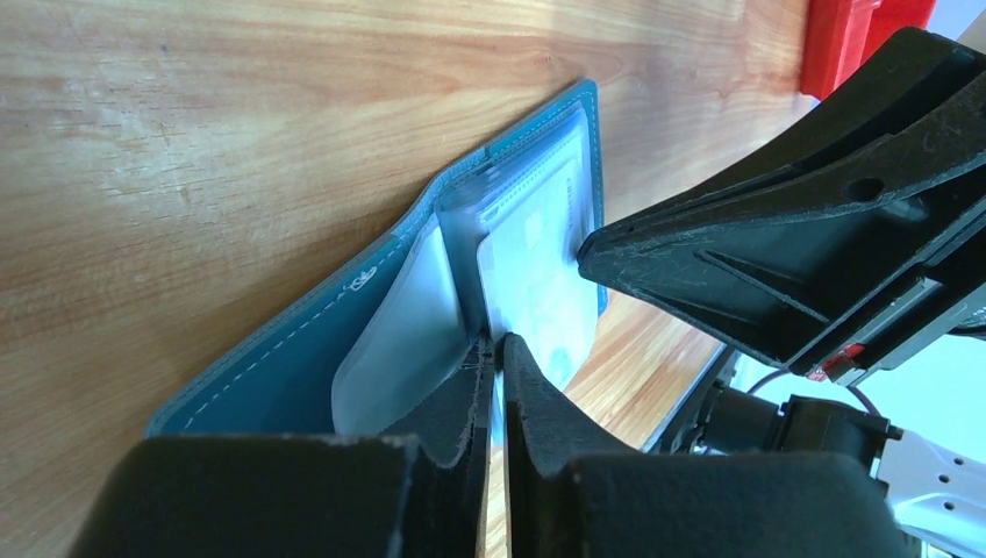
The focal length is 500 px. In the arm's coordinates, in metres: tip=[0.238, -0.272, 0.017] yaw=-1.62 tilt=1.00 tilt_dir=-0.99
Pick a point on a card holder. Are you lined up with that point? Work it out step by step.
Card holder: pixel (258, 394)
Spot straight below the gripper: (462, 329)
Error right in the picture ≈ -0.067 m
Error up in the picture ≈ 0.014 m, after correcting for the viewing angle (in raw pixels, the point is below the landing spot)
Picture right, in the arm's axes = (cos(yaw), sin(yaw)) = (cos(-1.62), sin(-1.62)) = (-0.049, -0.999)
Picture up, in the arm's axes = (-sin(yaw), cos(yaw)) = (0.999, -0.049)
Move = error right × picture right + error up × picture up = -0.067 × (-0.049, -0.999) + 0.014 × (0.999, -0.049) = (0.017, 0.066) m
Target = tip + move = (0.238, -0.272) + (0.017, 0.066) = (0.255, -0.206) m
Distance to move = √(0.017² + 0.066²) = 0.068 m
Lined up (within 0.02 m)? 0.068 ≥ 0.02, so no
